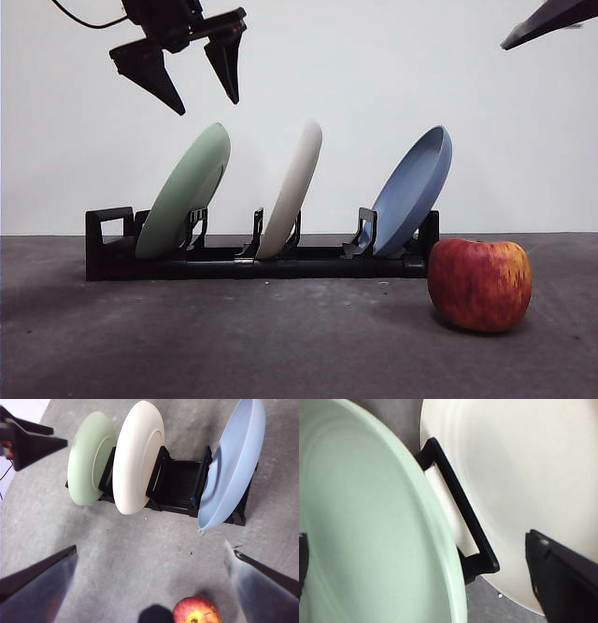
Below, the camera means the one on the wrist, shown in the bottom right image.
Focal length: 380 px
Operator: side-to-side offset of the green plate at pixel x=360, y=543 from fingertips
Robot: 3.6 centimeters left
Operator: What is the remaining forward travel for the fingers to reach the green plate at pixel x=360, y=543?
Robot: 9.5 centimeters
